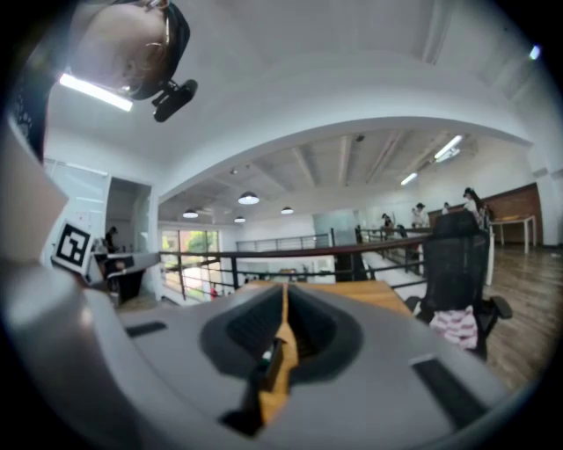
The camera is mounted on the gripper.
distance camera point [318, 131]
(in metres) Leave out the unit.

1.18

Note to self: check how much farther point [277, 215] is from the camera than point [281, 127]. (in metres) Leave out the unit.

5.87

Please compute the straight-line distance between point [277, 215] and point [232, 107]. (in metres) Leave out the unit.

5.70

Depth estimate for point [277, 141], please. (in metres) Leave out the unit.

1.32

